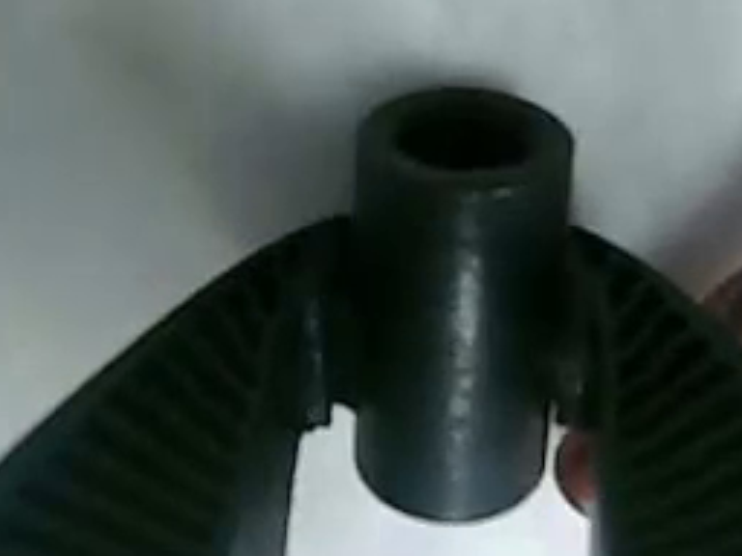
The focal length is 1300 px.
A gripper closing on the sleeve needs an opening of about 2.1 centimetres.
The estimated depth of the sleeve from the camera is 12.1 centimetres.
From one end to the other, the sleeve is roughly 4.5 centimetres.
